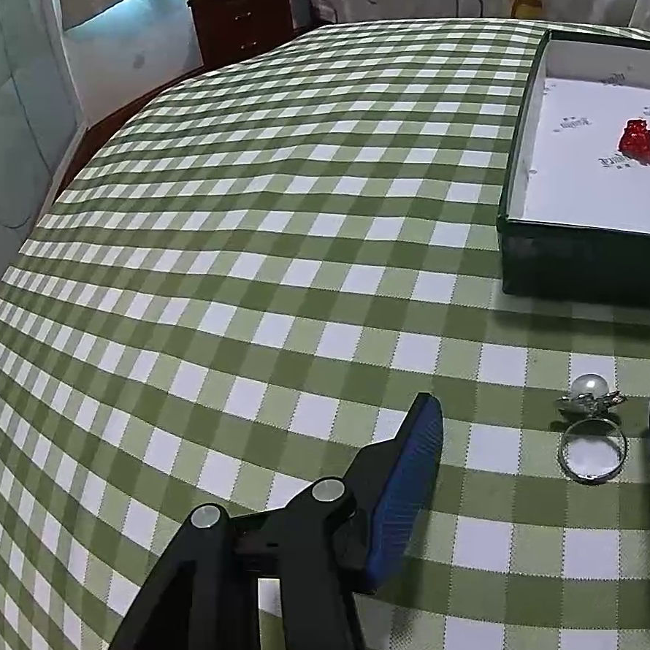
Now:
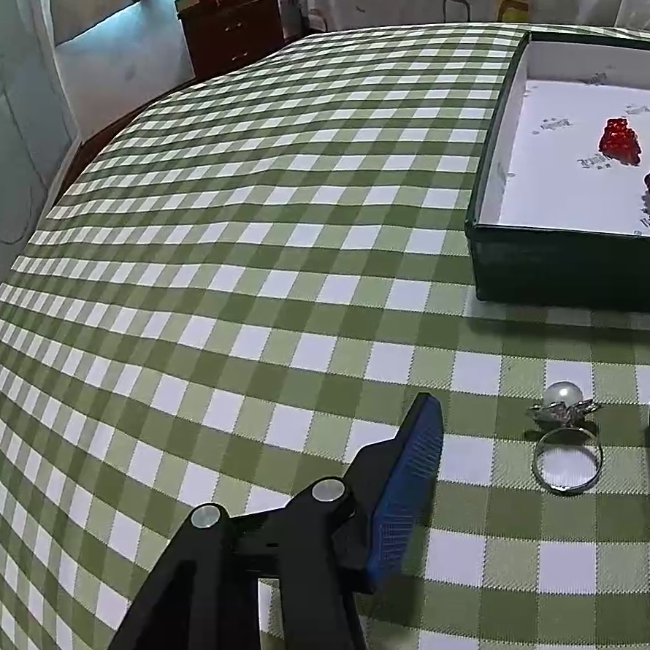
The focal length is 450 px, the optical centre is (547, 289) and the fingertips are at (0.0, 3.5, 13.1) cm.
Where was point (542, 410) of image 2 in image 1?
[570, 401]
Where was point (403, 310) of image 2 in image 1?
[429, 301]
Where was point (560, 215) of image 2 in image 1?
[582, 212]
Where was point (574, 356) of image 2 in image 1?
[597, 350]
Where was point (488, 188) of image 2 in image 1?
[516, 183]
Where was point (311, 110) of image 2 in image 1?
[329, 101]
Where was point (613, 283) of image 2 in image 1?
[636, 280]
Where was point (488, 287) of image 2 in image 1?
[515, 281]
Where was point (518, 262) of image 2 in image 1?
[548, 257]
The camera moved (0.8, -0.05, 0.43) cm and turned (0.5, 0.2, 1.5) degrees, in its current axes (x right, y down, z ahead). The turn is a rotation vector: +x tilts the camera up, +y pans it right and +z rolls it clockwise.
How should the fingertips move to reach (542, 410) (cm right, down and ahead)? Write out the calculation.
Match in image 1: (570, 401)
Lens distortion: small
Without the rotation = (570, 401) rotated by (-0.5, -0.2, -1.5) degrees = (571, 405)
Disparity in x = 571 - 542 = 29 px
Pixels from centre = 571 - 547 = 24 px
Depth = (focal length * move right - pixels from centre * move ahead) / disparity = (450 * 0.8 - 24 * 0.43) / 29 = (360 - 10.32) / 29 = 349.68 / 29 = 12.1 cm
Right of the camera = (x - centre x) * depth / focal length = (542 - 547) * 12.1 / 450 = -0.1 cm
Down from the camera = (y - centre y) * depth / focal length = (410 - 289) * 12.1 / 450 = 3.3 cm
From the fingertips = (right, down, depth) - fingertips = (-0.1, 3.3, 12.1) - (0.0, 3.5, 13.1) = (-0.1, -0.2, -1.0) cm
Between the fingers? yes
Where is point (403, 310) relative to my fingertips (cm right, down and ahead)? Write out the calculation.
Match in image 1: (429, 301)
Lens distortion: too large to triangulate
Depth by eye: about 15.1 cm
Right of the camera: about -5.0 cm
Down from the camera: about 0.7 cm
From the fingertips = (right, down, depth) - fingertips = (-5.0, 0.7, 15.1) - (0.0, 3.5, 13.1) = (-5.0, -2.8, 2.0) cm
Between the fingers? no
